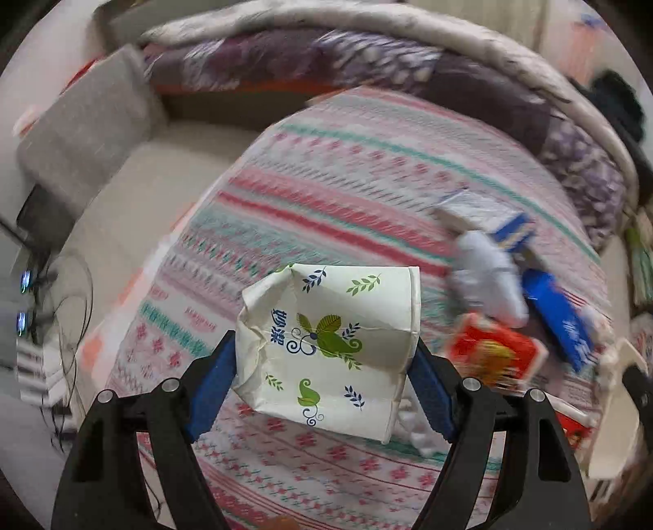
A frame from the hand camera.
**Question:** Based on this photo, what's the distance between the spot at pixel x=284, y=478 and the patterned tablecloth at x=351, y=171? Report lengths in cm.
**Answer:** 33.3

**Question:** What depth does the camera see the spot at pixel x=391, y=240 at? Report lengths in cm.
**Answer:** 24.6

